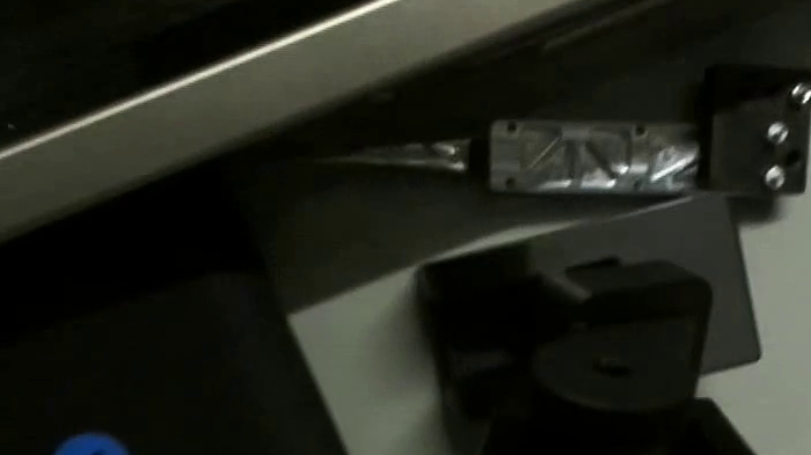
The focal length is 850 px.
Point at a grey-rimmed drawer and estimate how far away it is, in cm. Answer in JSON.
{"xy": [223, 108], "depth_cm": 18.3}
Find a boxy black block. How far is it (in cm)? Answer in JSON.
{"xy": [469, 320], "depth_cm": 23.1}
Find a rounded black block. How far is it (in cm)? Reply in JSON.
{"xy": [615, 382], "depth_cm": 14.8}
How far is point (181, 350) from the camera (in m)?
0.230
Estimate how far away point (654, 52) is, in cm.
25.5
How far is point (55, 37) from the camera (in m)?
1.013
